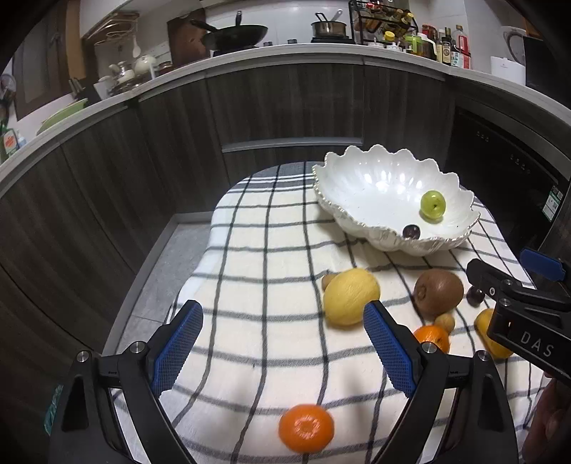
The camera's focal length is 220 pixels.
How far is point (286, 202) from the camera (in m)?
0.402
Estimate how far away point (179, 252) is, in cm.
104.5
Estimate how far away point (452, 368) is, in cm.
5.3
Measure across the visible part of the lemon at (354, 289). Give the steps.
Physical span ≈ 6.3 cm
Edge pixels: (329, 321), (369, 272)
Span in pixels = √((369 - 329)² + (321 - 272)²) = 63 px
